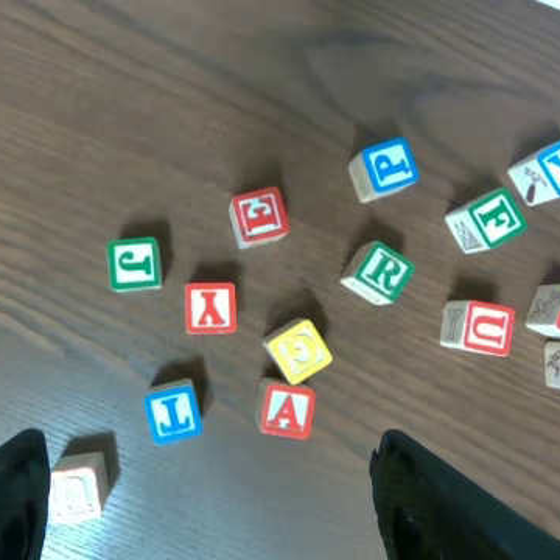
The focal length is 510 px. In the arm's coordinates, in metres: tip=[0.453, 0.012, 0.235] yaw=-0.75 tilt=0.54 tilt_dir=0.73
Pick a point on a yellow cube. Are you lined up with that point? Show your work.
Yellow cube: at (294, 344)
Going straight down, the gripper lands at: (185, 361)
Offset right in the picture ≈ 0.066 m
Offset up in the picture ≈ 0.012 m
Picture right, in the arm's axes = (cos(yaw), sin(yaw)) = (cos(-0.75), sin(-0.75)) = (0.732, -0.682)
Picture up, in the arm's axes = (-sin(yaw), cos(yaw)) = (0.682, 0.732)
Move = offset right × picture right + offset up × picture up = 0.066 × (0.732, -0.682) + 0.012 × (0.682, 0.732) = (0.056, -0.036) m
New position = tip + move = (0.453, 0.012) + (0.056, -0.036) = (0.509, -0.024) m
Length of the move = √(0.056² + (-0.036)²) = 0.067 m
Lined up (within 0.02 m)? 0.067 ≥ 0.02, so no
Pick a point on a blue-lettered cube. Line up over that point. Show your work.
Blue-lettered cube: at (170, 399)
Going straight down, the gripper lands at: (185, 361)
Offset right in the picture ≈ -0.009 m
Offset up in the picture ≈ -0.021 m
Picture right, in the arm's axes = (cos(yaw), sin(yaw)) = (cos(-0.75), sin(-0.75)) = (0.732, -0.682)
Picture up, in the arm's axes = (-sin(yaw), cos(yaw)) = (0.682, 0.732)
Move = offset right × picture right + offset up × picture up = -0.009 × (0.732, -0.682) + (-0.021) × (0.682, 0.732) = (-0.021, -0.009) m
New position = tip + move = (0.453, 0.012) + (-0.021, -0.009) = (0.432, 0.003) m
Length of the move = √((-0.021)² + (-0.009)²) = 0.023 m
Already lined up (within 0.02 m)? 0.023 ≥ 0.02, so no
